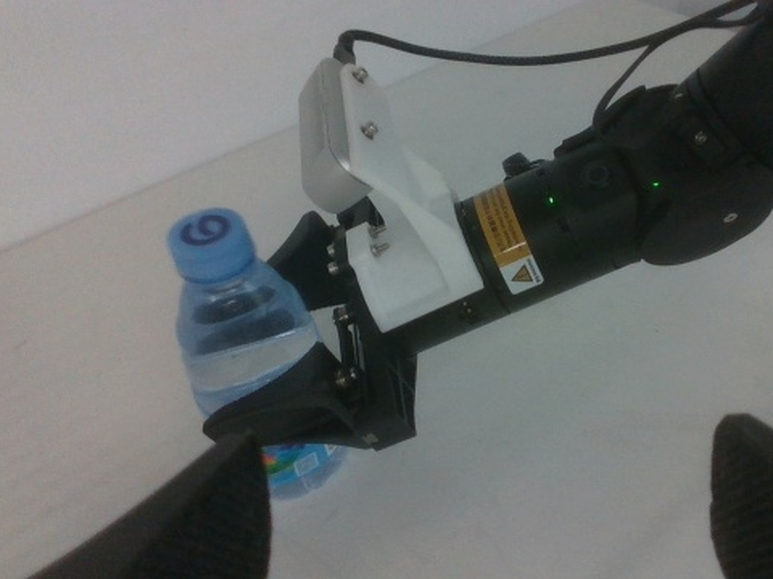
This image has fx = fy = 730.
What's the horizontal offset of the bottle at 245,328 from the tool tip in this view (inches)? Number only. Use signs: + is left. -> +4
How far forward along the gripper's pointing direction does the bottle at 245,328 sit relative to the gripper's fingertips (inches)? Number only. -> 7
